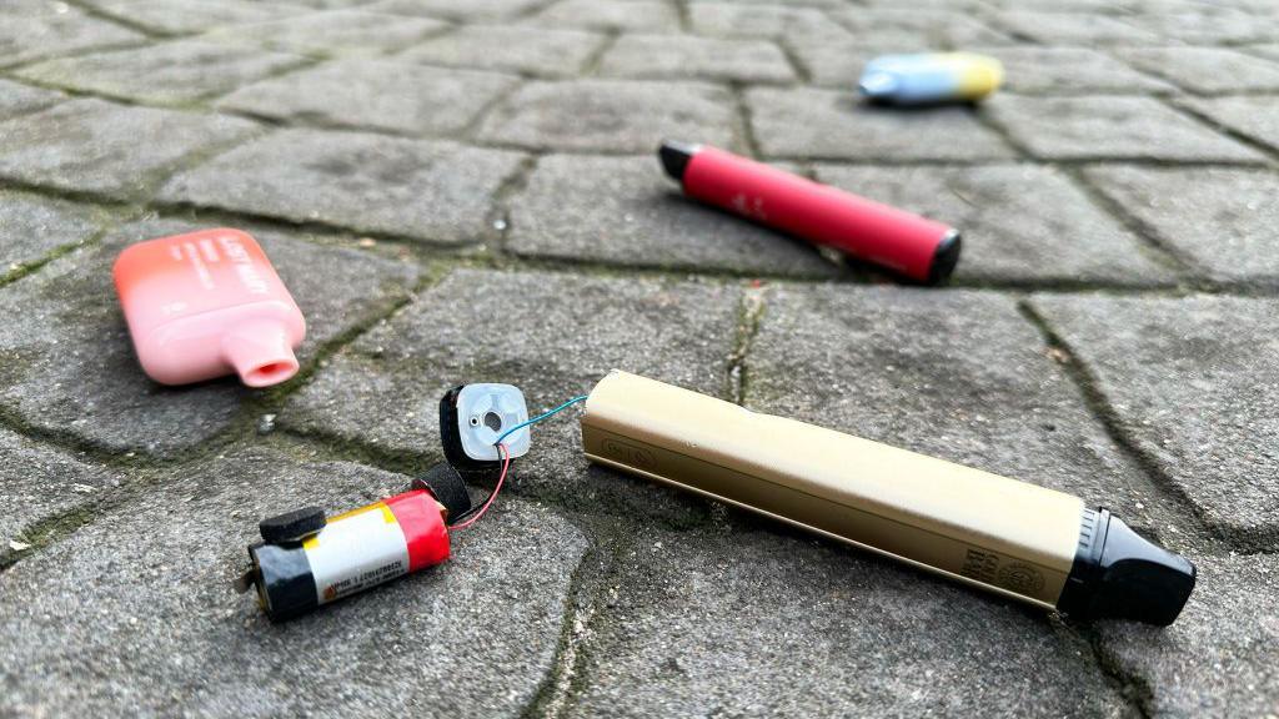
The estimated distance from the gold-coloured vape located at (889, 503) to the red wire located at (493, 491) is 2.7 inches.
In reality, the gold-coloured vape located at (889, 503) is 0.7 inches wide.
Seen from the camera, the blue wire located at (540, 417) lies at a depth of 9.3 inches.
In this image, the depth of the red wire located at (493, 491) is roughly 9.0 inches.
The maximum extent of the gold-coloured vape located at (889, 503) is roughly 4.0 inches.
